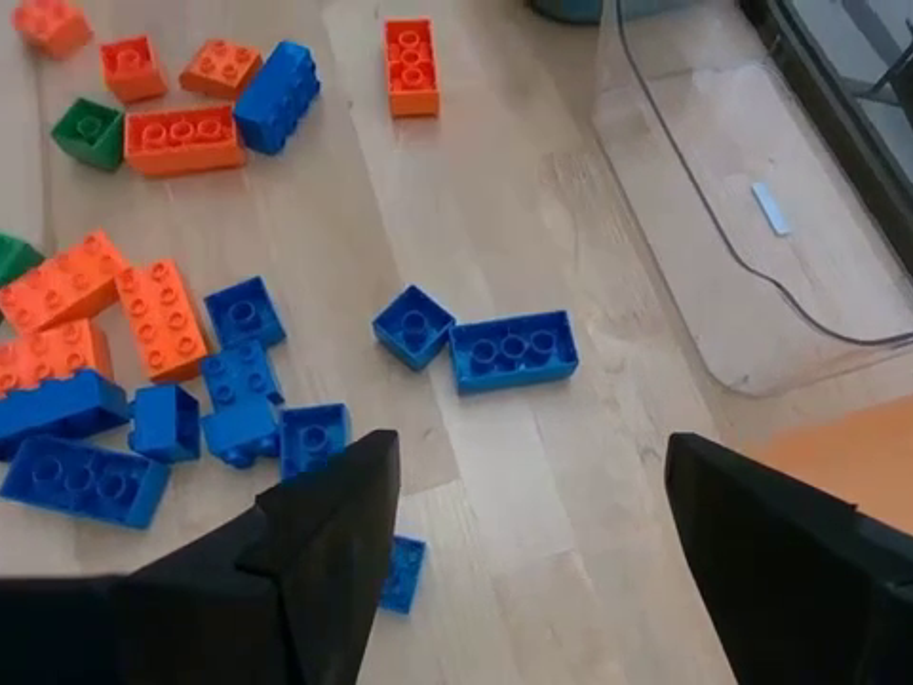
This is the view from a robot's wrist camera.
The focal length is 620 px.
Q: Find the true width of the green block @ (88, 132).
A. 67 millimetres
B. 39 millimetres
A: B.
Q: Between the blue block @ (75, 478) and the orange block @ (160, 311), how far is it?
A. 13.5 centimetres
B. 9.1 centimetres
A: B.
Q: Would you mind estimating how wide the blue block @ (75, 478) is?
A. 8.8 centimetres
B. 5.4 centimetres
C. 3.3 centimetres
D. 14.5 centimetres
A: C.
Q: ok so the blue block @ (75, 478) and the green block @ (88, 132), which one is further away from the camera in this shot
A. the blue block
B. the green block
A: B.
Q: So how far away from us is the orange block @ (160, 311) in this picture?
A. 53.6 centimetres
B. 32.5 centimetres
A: B.
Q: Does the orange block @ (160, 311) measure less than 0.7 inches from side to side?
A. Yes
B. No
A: B.
